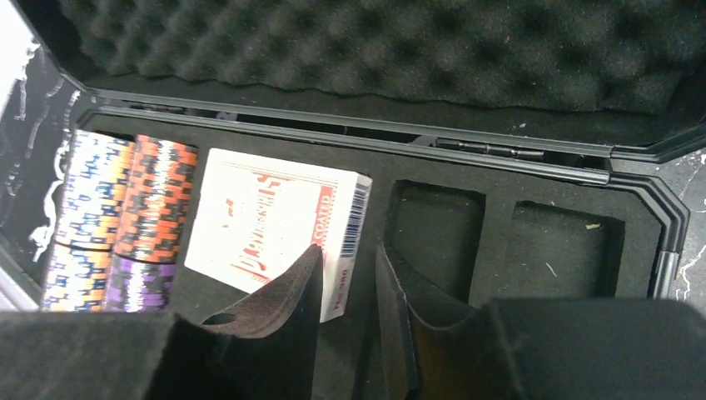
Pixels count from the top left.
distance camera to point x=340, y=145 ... 17.5 centimetres
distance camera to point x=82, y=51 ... 22.8 centimetres
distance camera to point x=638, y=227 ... 13.4 centimetres
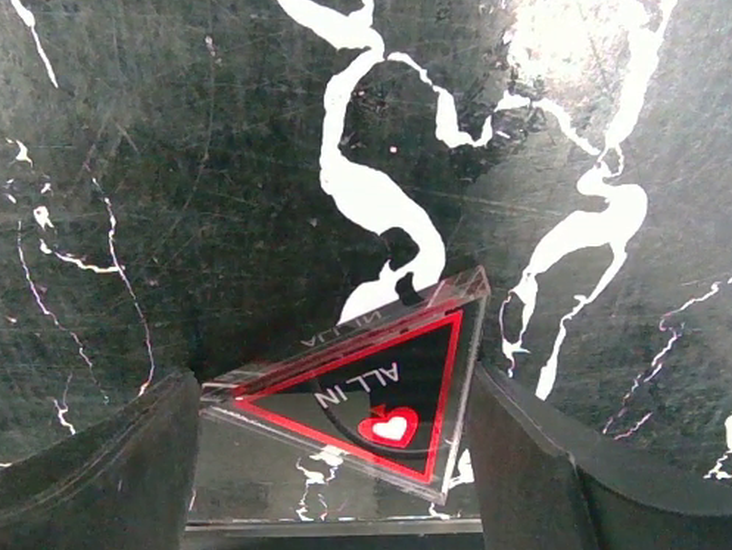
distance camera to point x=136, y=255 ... 12.8 centimetres
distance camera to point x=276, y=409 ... 15.5 centimetres
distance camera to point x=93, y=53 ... 10.5 centimetres
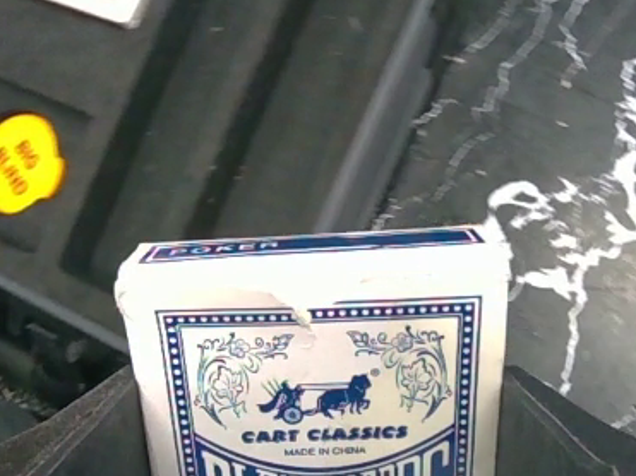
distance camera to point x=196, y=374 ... 12.9 centimetres
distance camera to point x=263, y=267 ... 12.3 centimetres
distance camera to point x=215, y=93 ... 33.7 centimetres
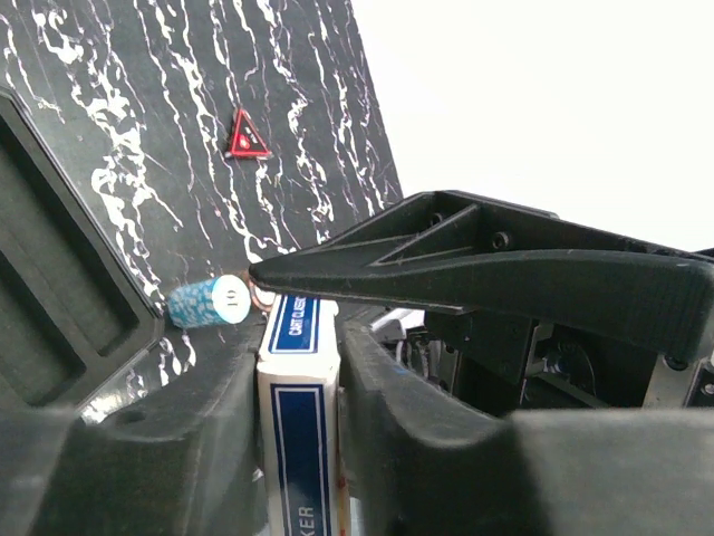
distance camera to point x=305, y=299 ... 13.8 centimetres
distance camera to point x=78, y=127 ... 37.4 centimetres
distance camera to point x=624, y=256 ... 12.1 centimetres
